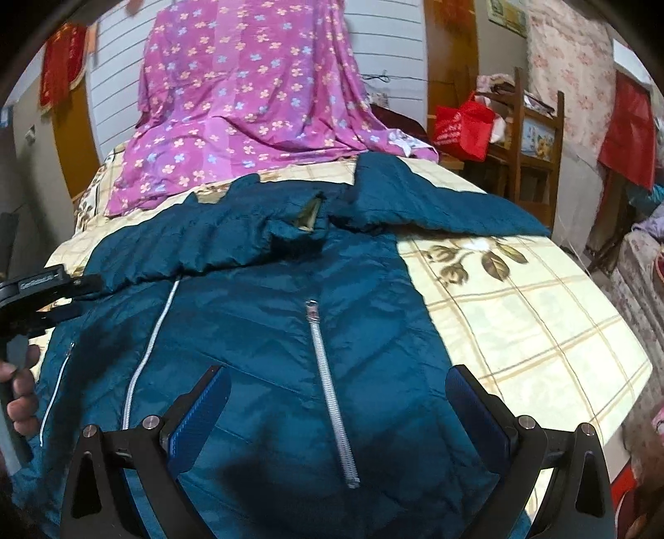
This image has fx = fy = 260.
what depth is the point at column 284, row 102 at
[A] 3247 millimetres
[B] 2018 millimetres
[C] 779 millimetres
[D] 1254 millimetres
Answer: C
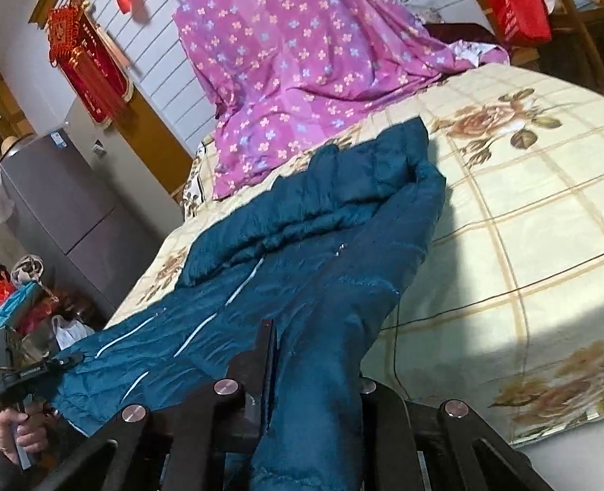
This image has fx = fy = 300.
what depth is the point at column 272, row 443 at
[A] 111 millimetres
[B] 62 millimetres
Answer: B
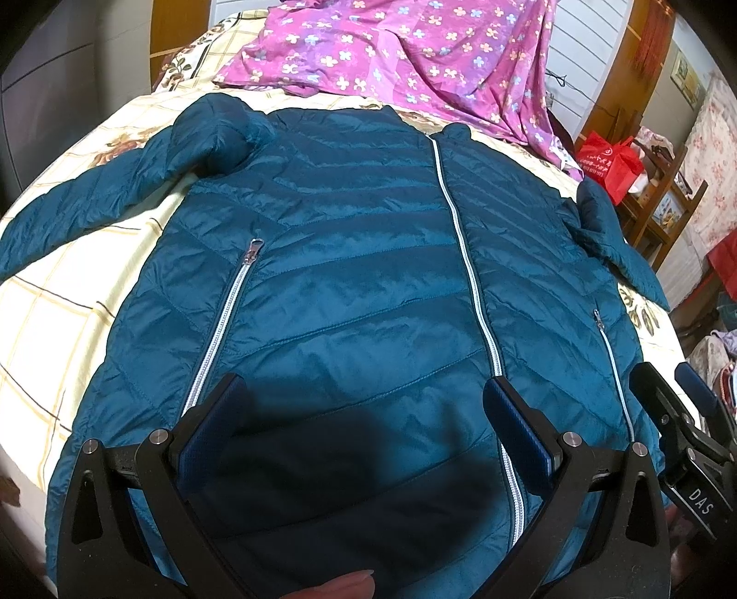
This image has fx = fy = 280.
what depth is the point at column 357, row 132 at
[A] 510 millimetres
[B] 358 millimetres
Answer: B
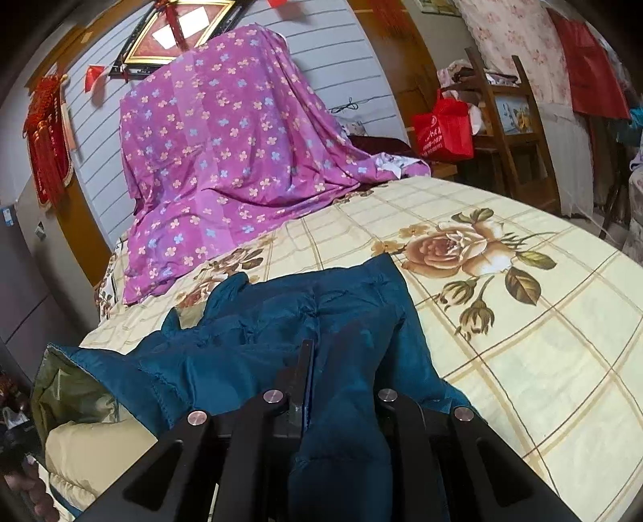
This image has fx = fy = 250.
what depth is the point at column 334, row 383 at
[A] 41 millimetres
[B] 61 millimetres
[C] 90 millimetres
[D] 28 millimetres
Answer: C
